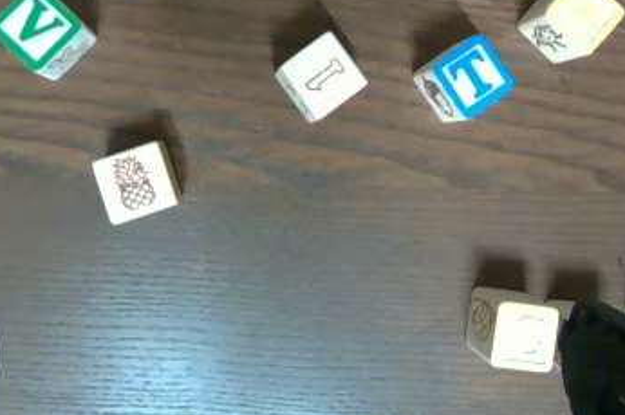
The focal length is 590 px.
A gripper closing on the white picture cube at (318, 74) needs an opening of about 3.2 cm.
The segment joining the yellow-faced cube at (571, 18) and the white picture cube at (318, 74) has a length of 12.5 cm.
